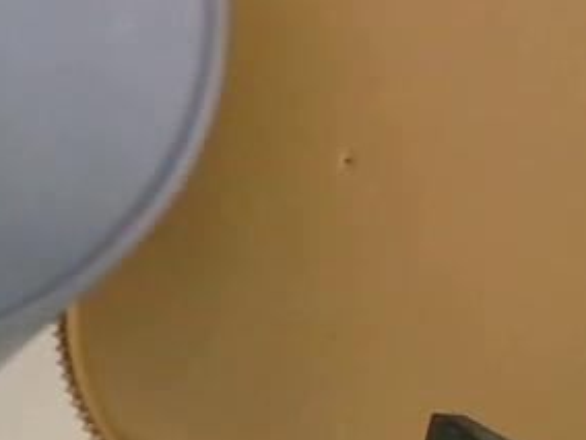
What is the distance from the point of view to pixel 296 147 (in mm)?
218

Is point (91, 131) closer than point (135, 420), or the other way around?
point (91, 131)

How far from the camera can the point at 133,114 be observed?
0.185 meters

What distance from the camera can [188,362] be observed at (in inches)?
9.28

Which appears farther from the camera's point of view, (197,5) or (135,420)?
(135,420)

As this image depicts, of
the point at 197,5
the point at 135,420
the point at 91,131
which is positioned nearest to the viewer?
the point at 91,131

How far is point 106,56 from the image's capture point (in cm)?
18.5

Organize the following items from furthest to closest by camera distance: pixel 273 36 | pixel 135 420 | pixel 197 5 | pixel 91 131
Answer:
pixel 135 420
pixel 273 36
pixel 197 5
pixel 91 131

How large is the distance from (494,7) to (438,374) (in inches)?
3.07

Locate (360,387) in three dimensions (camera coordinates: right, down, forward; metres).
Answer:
(0.015, 0.039, 0.207)

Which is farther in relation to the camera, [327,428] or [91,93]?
[327,428]

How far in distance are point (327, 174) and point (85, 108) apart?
62 mm

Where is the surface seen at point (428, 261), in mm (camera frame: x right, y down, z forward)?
(29, 10, 201)

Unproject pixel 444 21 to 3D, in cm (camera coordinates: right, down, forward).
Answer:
(3.1, -4.1, 20.1)

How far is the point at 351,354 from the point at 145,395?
0.068 meters

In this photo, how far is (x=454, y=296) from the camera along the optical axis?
0.648ft

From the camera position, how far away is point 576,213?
0.624 feet

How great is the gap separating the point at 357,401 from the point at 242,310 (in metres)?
0.039

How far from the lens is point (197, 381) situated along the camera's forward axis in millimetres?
234

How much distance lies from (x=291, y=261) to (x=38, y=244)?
7.4 centimetres

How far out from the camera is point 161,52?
0.192 metres

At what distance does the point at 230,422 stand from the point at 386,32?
102 mm

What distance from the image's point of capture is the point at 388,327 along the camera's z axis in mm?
205
